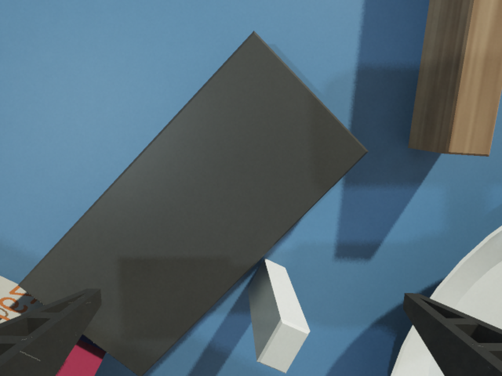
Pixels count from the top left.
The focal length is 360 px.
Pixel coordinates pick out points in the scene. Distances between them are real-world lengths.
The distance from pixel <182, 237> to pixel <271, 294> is 4.0 cm.
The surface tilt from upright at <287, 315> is 0°.
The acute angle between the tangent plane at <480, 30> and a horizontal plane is 0°.
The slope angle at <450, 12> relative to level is 90°.
